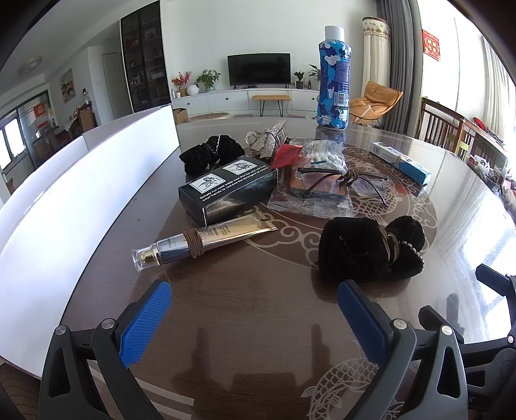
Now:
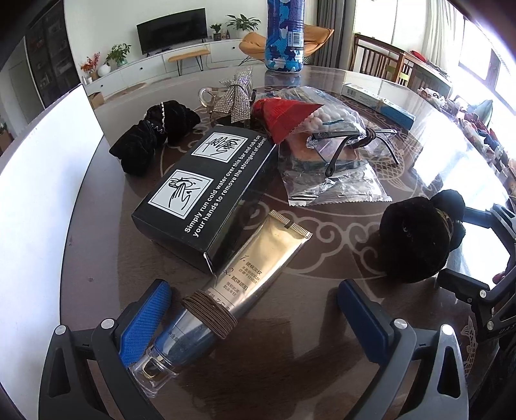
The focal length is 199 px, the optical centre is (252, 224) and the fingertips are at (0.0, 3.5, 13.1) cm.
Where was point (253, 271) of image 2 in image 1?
[227, 230]
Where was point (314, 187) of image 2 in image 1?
[290, 202]
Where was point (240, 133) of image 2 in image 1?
[255, 163]
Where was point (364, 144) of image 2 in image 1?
[347, 183]
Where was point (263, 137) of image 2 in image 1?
[267, 166]
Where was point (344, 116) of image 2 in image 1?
[331, 159]
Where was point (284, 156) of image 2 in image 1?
[281, 182]
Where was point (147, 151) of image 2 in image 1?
[202, 163]
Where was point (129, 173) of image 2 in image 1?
[188, 173]
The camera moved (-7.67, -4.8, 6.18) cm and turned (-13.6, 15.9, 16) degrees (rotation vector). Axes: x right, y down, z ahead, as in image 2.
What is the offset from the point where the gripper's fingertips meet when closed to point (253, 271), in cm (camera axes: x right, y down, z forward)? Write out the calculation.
Match in image 1: (227, 230)
Lens distortion: small
Without the rotation = (227, 230) rotated by (13.6, -15.9, -16) degrees = (163, 197)
Shift in x = 163 - 253 = -90 px
Pixels from centre = 163 - 252 = -89 px
Depth = (focal length * move right - pixels from centre * move ahead) / shift = (199 * (-7.67) - (-89) * 6.18) / (-90) = (-1526.33 - (-550.02)) / (-90) = -976.31 / (-90) = 10.8 cm
Right of the camera = (x - centre x) * depth / focal length = (253 - 252) * 10.8 / 199 = 0.1 cm
Down from the camera = (y - centre y) * depth / focal length = (271 - 224) * 10.8 / 199 = 2.6 cm
Offset = (right, down, depth) - fingertips = (0.1, 2.6, 10.8) - (0.0, 3.5, 13.1) = (0.1, -0.9, -2.3) cm
Between the fingers? maybe
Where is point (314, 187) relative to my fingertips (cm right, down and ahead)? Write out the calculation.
Match in image 1: (290, 202)
Lens distortion: small
Without the rotation = (290, 202) rotated by (13.6, -15.9, -16) degrees = (221, 150)
Shift in x = 221 - 314 = -93 px
Pixels from centre = 221 - 252 = -31 px
Depth = (focal length * move right - pixels from centre * move ahead) / shift = (199 * (-7.67) - (-31) * 6.18) / (-93) = (-1526.33 - (-191.58)) / (-93) = -1334.75 / (-93) = 14.4 cm
Right of the camera ~ 4.7 cm
Down from the camera ~ -2.8 cm
Offset = (right, down, depth) - fingertips = (4.7, -2.8, 14.4) - (0.0, 3.5, 13.1) = (4.7, -6.3, 1.3) cm
Between the fingers? no
